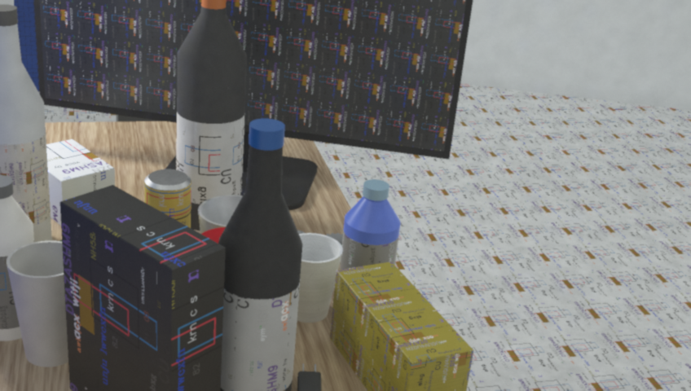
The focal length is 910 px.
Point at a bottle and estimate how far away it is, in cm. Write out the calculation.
Location: (211, 107)
Edge pixels: (176, 114), (243, 115)
Size in pixels = sqrt((243 - 176)^2 + (115 - 114)^2) = 67 px
True size ≈ 8.5 cm
Depth = focal length * true size / size in pixels = 910 * 8.5 / 67 = 115.4 cm
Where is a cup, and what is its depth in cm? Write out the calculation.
Location: (40, 300)
Edge pixels: (33, 243), (40, 365)
Size in pixels = sqrt((40 - 33)^2 + (365 - 243)^2) = 122 px
True size ≈ 12.6 cm
Depth = focal length * true size / size in pixels = 910 * 12.6 / 122 = 94.0 cm
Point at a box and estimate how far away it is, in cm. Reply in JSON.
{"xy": [139, 297], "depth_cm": 77.0}
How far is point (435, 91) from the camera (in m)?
1.276
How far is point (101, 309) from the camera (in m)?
0.818
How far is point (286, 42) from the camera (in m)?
1.275
